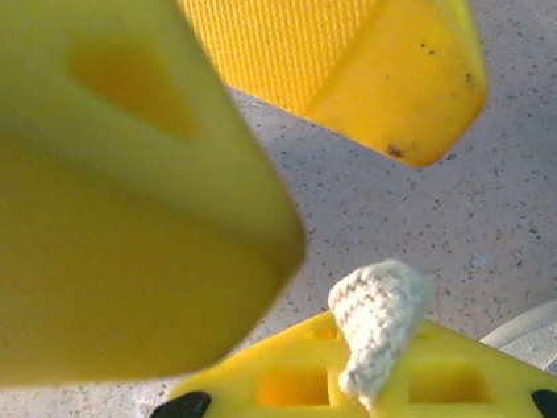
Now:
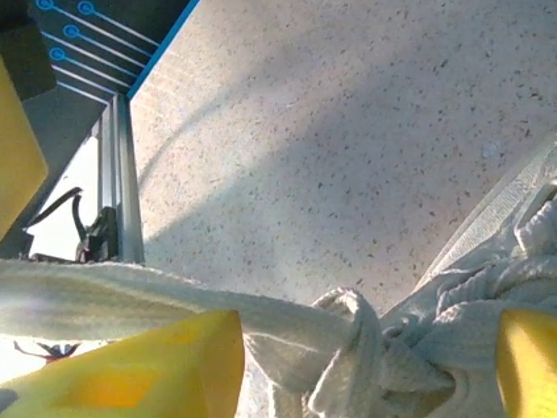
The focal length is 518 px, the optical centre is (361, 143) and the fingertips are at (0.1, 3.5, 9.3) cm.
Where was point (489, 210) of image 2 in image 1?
[521, 343]
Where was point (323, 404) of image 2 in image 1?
out of view
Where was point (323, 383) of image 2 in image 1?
out of view
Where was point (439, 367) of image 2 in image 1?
out of view
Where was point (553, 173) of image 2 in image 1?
out of view
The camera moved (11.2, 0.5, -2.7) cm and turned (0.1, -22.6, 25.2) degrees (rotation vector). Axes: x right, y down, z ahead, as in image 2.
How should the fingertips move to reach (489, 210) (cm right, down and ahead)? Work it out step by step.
In image 1: (521, 343)
Lens distortion: small
Without the rotation = (521, 343) rotated by (-0.1, 22.6, -25.2) degrees = (887, 236)
Shift in x = 887 − 489 = 398 px
Pixels from centre = 887 − 361 = 526 px
Depth = (focal length × move right − pixels from centre × move ahead) ÷ shift = (518 × 11.2 − 526 × (-2.7)) ÷ 398 = (5801.6 − (-1420.2)) ÷ 398 = 7221.8 ÷ 398 = 18.1 cm
Right of the camera = (x − centre x) × depth ÷ focal length = (489 − 361) × 18.1 ÷ 518 = 4.5 cm
Down from the camera = (y − centre y) × depth ÷ focal length = (210 − 143) × 18.1 ÷ 518 = 2.3 cm
Offset = (right, down, depth) − fingertips = (4.5, 2.3, 18.1) − (0.1, 3.5, 9.3) = (4.4, -1.2, 8.8) cm
Between the fingers? no
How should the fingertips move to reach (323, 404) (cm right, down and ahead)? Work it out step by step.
In image 1: out of view, so can't triangulate
Estimated depth ≈ 11.9 cm
Right of the camera = (x − centre x) × depth ÷ focal length = (323 − 361) × 11.9 ÷ 518 = -0.9 cm
Down from the camera = (y − centre y) × depth ÷ focal length = (404 − 143) × 11.9 ÷ 518 = 6.0 cm
Offset = (right, down, depth) − fingertips = (-0.9, 6.0, 11.9) − (0.1, 3.5, 9.3) = (-1.0, 2.5, 2.6) cm
Between the fingers? no
